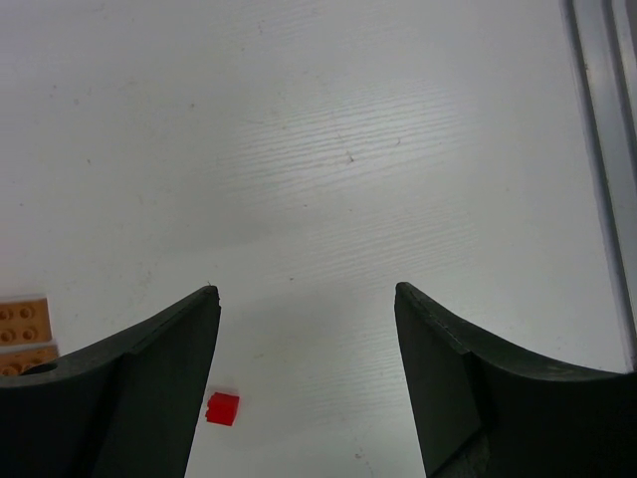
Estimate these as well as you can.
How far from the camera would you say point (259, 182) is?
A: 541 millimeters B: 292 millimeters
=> B
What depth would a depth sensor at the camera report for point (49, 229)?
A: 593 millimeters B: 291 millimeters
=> B
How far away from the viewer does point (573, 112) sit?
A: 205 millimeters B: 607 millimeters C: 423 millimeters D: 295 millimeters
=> D
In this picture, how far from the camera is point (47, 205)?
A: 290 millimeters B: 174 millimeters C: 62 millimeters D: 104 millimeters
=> A
